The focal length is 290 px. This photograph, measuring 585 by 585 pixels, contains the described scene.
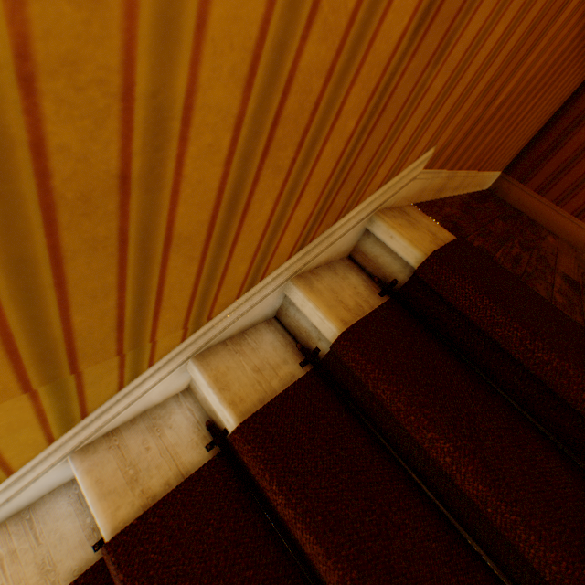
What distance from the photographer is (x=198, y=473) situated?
0.90 m

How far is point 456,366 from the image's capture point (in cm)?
101

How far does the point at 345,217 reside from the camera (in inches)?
37.9

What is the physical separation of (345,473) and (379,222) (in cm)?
83

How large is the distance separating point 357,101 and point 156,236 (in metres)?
0.48

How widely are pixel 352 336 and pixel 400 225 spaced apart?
0.49 meters

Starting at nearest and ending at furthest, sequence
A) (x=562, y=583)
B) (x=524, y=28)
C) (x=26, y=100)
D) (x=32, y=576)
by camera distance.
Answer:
(x=26, y=100)
(x=562, y=583)
(x=32, y=576)
(x=524, y=28)

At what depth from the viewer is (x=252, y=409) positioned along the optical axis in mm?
875

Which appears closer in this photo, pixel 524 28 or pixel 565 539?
pixel 565 539

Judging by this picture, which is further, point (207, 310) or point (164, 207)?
point (207, 310)

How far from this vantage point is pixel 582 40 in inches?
53.6

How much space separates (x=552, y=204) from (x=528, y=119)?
959mm

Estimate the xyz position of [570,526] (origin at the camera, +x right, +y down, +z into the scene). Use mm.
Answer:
(699, 589, 734)

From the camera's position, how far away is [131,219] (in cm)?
44

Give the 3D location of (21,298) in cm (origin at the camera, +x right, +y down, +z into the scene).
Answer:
(-38, 1, 41)

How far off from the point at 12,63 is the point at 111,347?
0.51 meters

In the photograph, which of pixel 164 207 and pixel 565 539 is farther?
pixel 565 539

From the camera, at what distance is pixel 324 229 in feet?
3.03

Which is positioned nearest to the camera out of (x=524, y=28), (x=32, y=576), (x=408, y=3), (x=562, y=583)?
(x=408, y=3)

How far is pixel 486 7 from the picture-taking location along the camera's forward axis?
662 millimetres

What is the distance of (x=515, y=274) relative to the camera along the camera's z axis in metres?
1.24

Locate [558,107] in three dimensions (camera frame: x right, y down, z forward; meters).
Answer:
(2.00, -1.39, 2.19)

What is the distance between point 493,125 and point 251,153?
1432 mm
